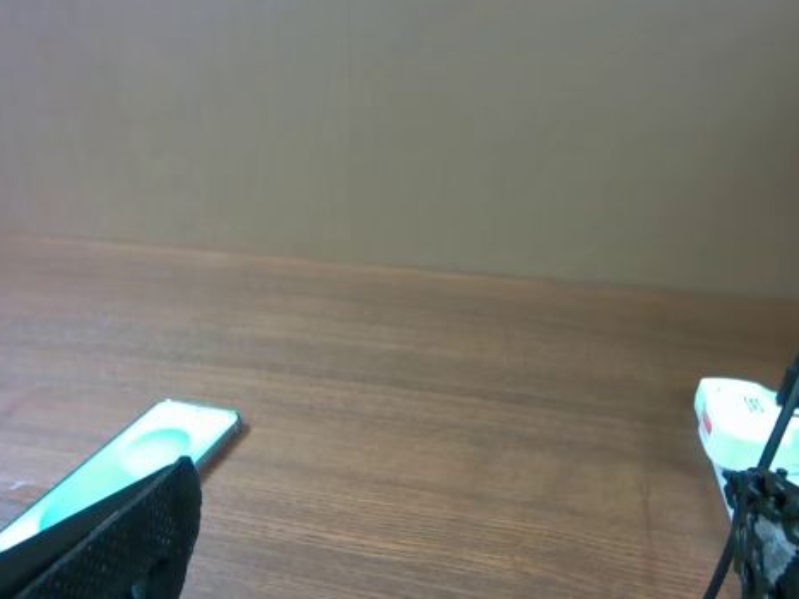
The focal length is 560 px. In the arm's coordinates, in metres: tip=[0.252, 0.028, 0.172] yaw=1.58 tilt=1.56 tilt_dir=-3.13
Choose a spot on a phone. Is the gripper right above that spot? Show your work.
Phone: pixel (183, 428)
Spot straight below the gripper: below the picture
Offset right in the picture ≈ -0.187 m
Offset up in the picture ≈ 0.223 m
Picture right, in the arm's axes = (cos(yaw), sin(yaw)) = (cos(1.58), sin(1.58)) = (-0.009, 1.000)
Picture up, in the arm's axes = (-sin(yaw), cos(yaw)) = (-1.000, -0.009)
Move = offset right × picture right + offset up × picture up = -0.187 × (-0.009, 1.000) + 0.223 × (-1.000, -0.009) = (-0.221, -0.189) m
New position = tip + move = (0.252, 0.028) + (-0.221, -0.189) = (0.031, -0.161) m
Length of the move = √((-0.221)² + (-0.189)²) = 0.291 m
Lined up (within 0.02 m)? 0.291 ≥ 0.02, so no
